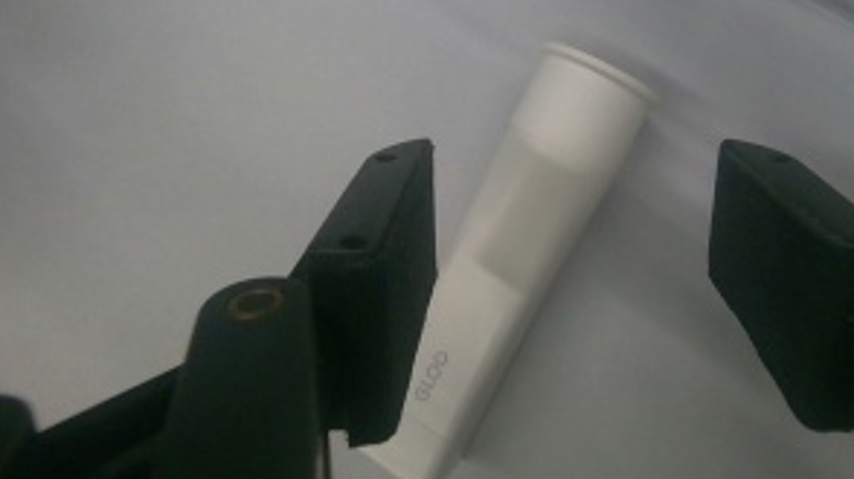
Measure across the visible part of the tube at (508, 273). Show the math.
True size ≈ 1.9 cm
Edge pixels: (458, 247), (545, 293)
Size in the image = √((545 - 458)² + (293 - 247)²) = 98 px
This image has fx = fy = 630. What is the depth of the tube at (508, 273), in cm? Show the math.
Depth = focal length × true size / size in the image = 630 × 1.9 / 98 = 12.2 cm
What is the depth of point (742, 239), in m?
0.090
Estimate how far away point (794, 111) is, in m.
0.133
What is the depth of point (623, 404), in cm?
13.3
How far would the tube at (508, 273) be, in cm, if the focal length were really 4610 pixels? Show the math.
Depth = focal length × true size / size in the image = 4610 × 1.9 / 98 = 89.4 cm
